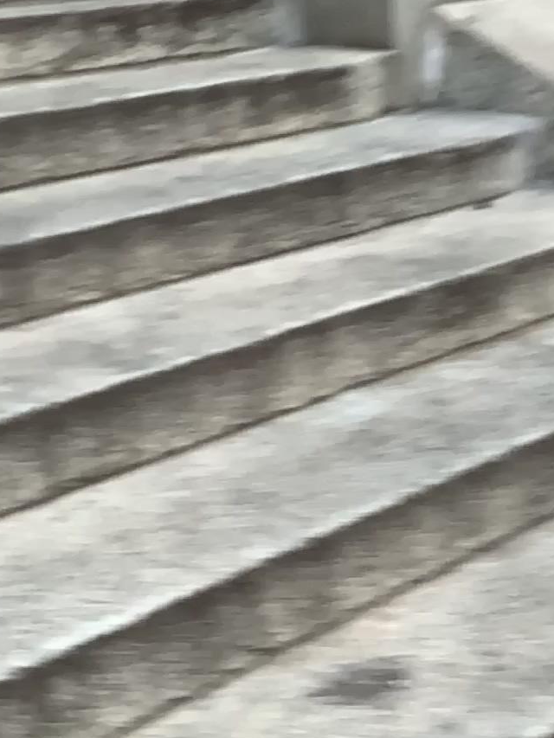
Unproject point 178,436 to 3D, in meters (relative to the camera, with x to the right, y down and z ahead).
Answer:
(-0.13, 0.09, 1.93)

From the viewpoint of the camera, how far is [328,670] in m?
1.68

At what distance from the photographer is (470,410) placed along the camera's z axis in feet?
6.85

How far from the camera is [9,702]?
4.99 ft

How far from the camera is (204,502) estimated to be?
6.00 ft

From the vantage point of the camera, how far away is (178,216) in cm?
243

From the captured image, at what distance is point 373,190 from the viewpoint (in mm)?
2590

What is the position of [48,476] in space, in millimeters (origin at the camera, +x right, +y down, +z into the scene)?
(-295, 136, 1835)

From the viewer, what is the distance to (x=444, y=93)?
2.93m

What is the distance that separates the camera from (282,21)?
3069mm

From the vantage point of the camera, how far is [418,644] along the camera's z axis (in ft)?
5.67

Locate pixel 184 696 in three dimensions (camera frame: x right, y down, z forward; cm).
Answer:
(-10, 37, 163)
